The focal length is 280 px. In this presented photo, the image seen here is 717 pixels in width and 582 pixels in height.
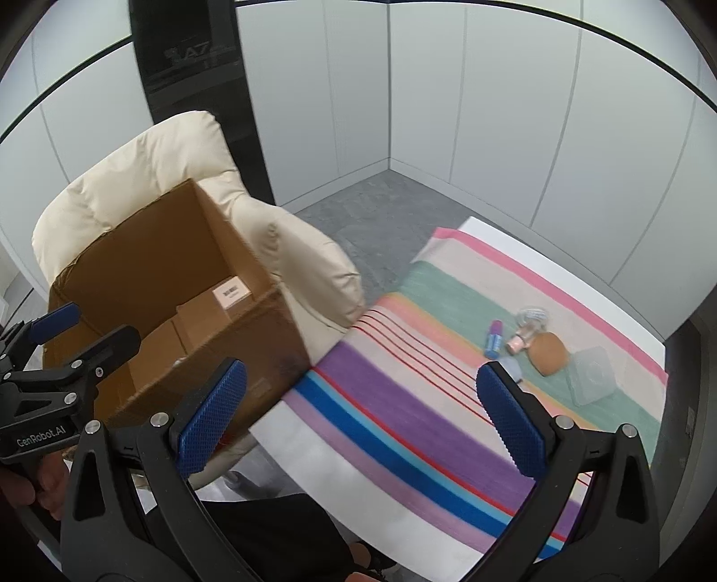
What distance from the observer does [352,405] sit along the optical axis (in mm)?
300

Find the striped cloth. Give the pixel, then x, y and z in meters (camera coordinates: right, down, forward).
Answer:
[448,403], at (0.107, 0.145, 0.295)

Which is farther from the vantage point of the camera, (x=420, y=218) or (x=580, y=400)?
(x=420, y=218)

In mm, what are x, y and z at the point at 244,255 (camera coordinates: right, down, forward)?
(-123, -28, 278)

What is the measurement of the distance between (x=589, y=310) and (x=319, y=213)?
3.894 ft

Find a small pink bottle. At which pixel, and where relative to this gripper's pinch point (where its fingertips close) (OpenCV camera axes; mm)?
(520,340), offset (213, 42, 186)

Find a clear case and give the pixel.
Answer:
(592, 374)

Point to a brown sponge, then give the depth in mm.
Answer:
(549, 354), 304 mm

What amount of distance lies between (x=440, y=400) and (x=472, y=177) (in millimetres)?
1160

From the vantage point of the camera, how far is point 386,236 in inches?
46.35

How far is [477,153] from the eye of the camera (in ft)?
3.490

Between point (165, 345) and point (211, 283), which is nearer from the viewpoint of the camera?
point (165, 345)

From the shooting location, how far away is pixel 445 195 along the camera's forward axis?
53.61 inches

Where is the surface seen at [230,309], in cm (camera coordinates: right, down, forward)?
(-20.1, 4.2, 39.5)

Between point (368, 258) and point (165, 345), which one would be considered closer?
point (165, 345)

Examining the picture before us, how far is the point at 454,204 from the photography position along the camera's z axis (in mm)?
1310

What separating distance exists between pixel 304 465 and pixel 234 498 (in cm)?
56.7

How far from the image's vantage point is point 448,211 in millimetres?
1280

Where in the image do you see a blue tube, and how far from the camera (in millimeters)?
[494, 339], 327 millimeters

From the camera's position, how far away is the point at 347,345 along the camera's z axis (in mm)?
350

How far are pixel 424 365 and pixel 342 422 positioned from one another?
0.123 meters

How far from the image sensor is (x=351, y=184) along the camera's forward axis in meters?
1.452
